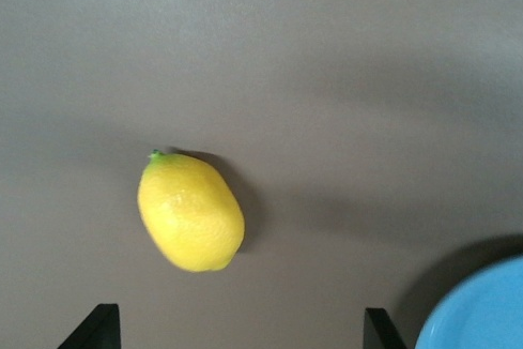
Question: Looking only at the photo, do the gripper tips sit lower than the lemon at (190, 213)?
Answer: yes

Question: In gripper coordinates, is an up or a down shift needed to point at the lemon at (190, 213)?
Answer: up

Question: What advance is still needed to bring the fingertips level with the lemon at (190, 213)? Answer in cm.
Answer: 10.3 cm

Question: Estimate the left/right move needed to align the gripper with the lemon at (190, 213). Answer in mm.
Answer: left 39 mm

